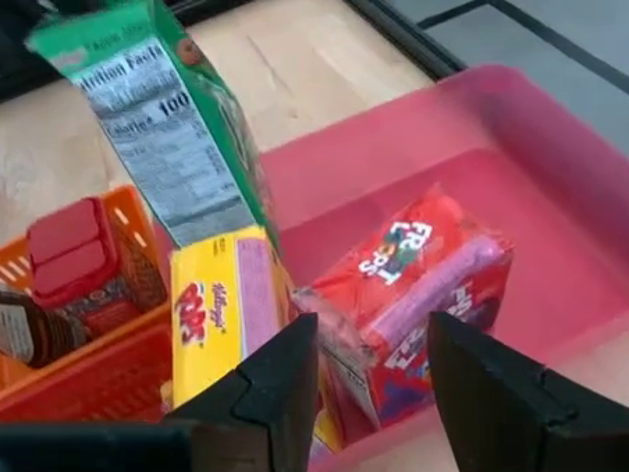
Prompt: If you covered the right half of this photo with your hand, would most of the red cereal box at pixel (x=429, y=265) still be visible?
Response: no

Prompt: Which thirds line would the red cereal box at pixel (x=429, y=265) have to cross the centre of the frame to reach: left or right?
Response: left

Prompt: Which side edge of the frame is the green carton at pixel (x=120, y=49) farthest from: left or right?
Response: right

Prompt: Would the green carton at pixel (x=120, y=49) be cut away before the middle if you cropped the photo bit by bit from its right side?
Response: no

